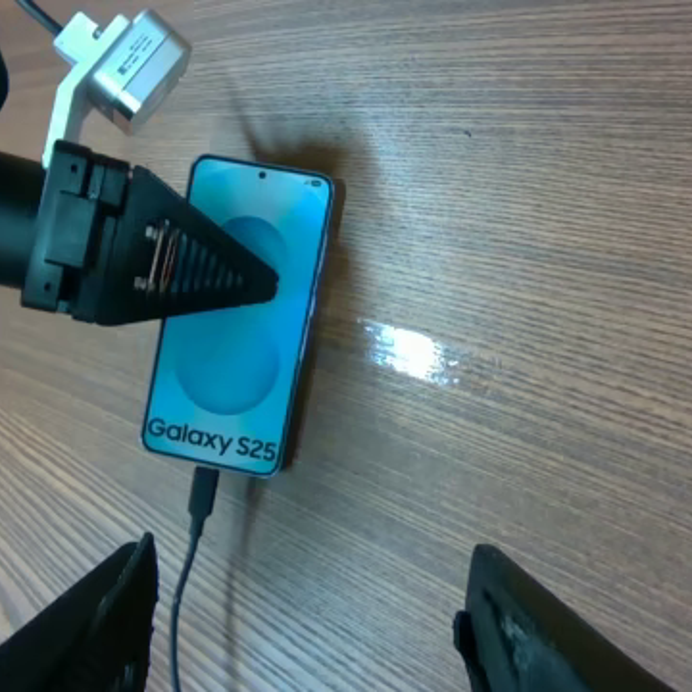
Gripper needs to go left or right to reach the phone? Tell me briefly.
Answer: From what I can see, left.
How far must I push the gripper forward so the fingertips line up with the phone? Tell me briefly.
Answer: The phone is 19.4 centimetres ahead.
